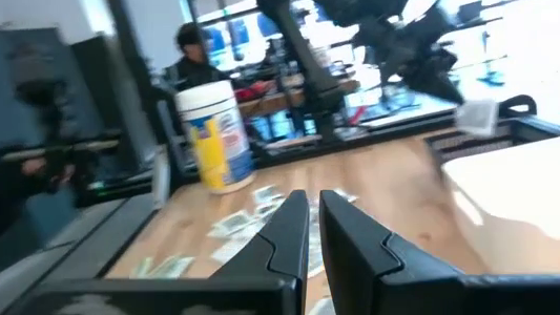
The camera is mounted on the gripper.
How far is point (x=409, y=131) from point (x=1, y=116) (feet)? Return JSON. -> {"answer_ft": 10.8}
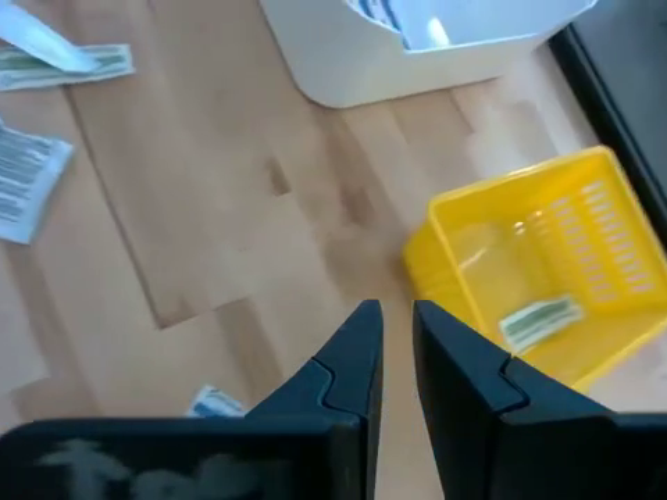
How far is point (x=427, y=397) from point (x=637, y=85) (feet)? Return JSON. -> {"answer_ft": 8.1}
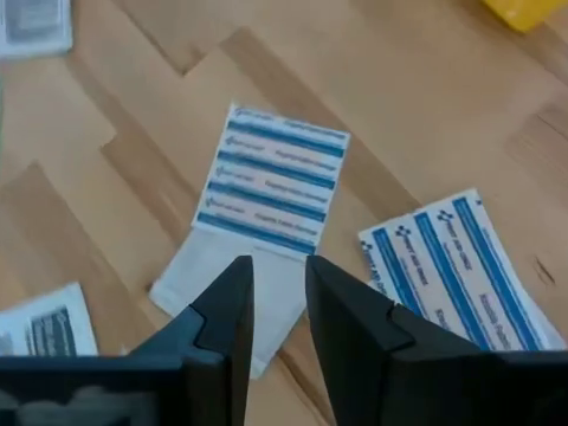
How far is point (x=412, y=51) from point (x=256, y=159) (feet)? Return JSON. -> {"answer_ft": 0.3}
